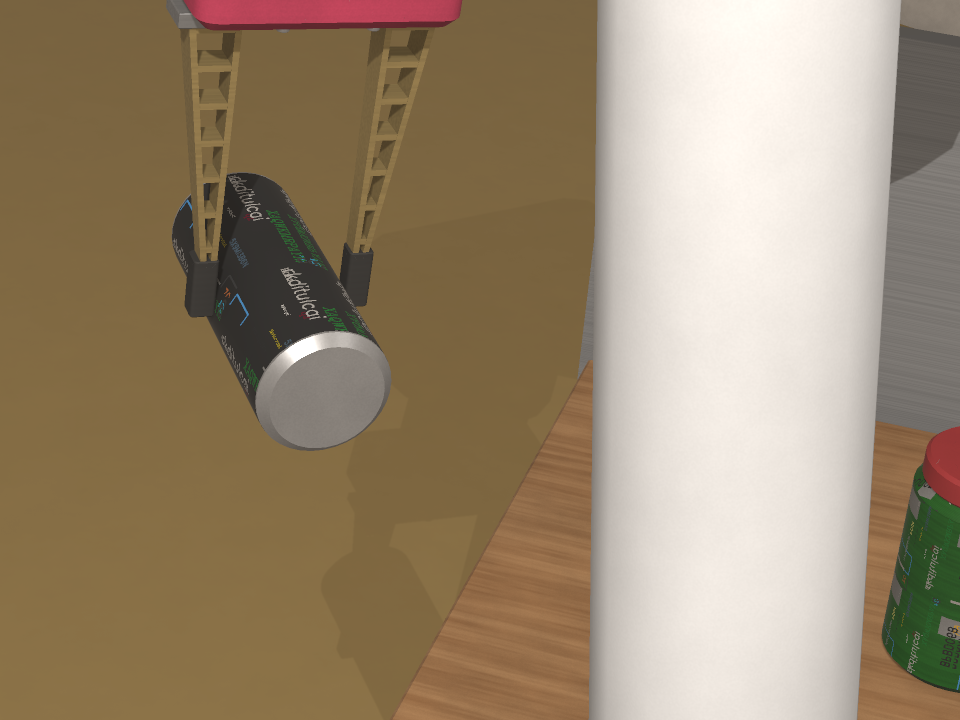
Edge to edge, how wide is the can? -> About 2.0 in
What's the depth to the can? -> About 32.0 in
